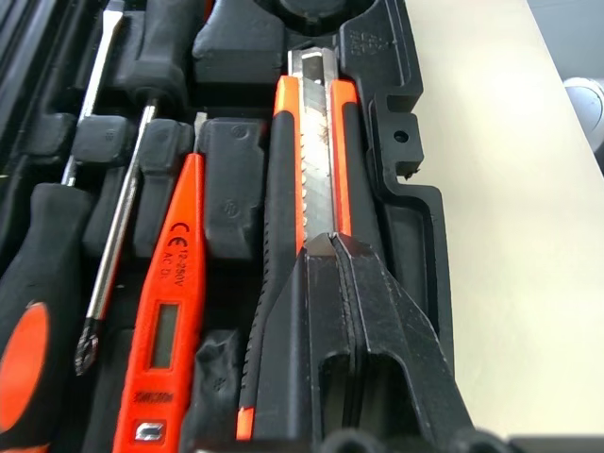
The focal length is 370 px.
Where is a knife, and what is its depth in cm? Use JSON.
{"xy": [308, 179], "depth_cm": 11.4}
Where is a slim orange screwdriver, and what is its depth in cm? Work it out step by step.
Pixel: (165, 326)
Edge pixels: (145, 281), (204, 291)
Apparent size = sqrt((204 - 145)^2 + (291 - 281)^2) = 60 px
True size: about 1.7 cm
Distance = focal length * true size / apparent size = 370 * 1.7 / 60 = 10.5 cm
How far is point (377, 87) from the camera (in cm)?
13.1
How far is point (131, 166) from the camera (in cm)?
12.1
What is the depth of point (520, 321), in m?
0.117
